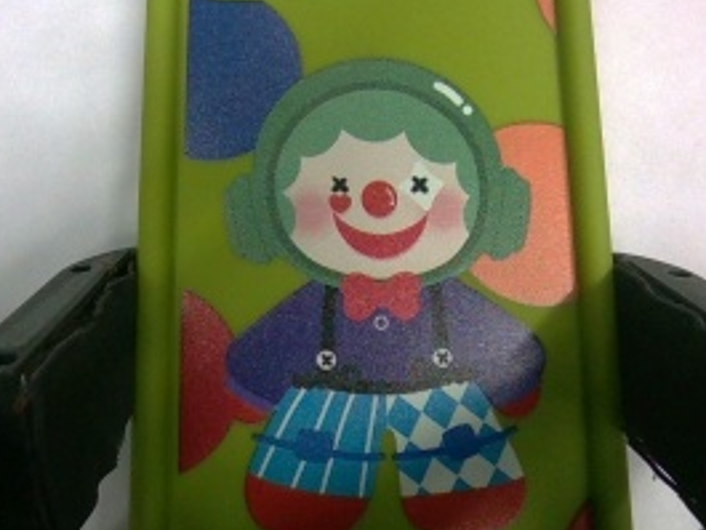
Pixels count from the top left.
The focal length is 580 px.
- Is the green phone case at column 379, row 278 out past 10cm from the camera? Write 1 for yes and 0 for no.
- 0
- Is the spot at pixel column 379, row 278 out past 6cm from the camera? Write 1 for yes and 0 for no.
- 1
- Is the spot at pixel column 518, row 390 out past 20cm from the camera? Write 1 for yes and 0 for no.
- 0
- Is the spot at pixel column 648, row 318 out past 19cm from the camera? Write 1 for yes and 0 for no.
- 0
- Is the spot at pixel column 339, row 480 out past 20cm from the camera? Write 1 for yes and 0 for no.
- 0
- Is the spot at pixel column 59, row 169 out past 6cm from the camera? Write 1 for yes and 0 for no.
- 1
